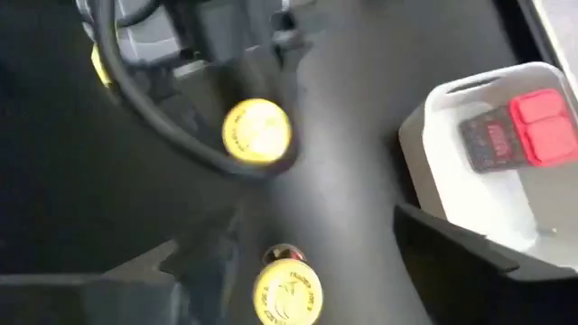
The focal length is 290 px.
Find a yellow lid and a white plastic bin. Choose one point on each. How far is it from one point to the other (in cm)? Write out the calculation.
Yellow lid: pixel (287, 292), depth ≈ 21.7 cm
White plastic bin: pixel (515, 206), depth ≈ 34.1 cm
Gap across the image ≈ 26.9 cm
Depth gap = 34.1 - 21.7 = 12.4 cm
Straight-line distance = sqrt(gap across the image^2 + depth gap^2) = sqrt(26.9^2 + 12.4^2) = 29.6 cm
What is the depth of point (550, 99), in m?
0.265
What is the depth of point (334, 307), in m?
0.318
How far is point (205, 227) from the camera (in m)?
0.081
